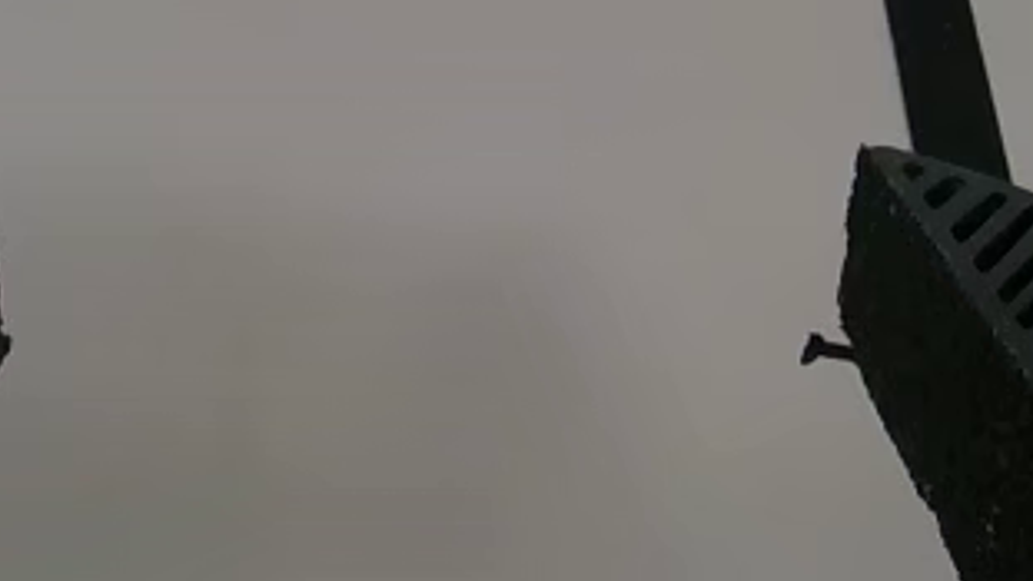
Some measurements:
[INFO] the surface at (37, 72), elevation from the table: 0cm.
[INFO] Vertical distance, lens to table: 27cm.
